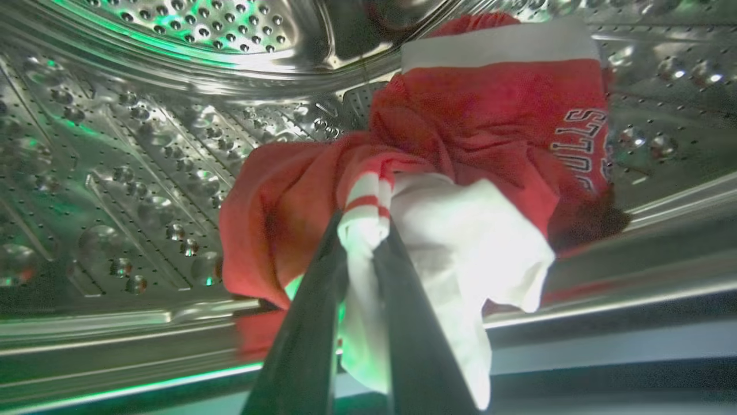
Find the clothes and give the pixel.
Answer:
(489, 116)

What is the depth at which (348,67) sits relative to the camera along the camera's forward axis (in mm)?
353

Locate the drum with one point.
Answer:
[173, 144]

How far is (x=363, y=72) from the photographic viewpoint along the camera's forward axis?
357mm
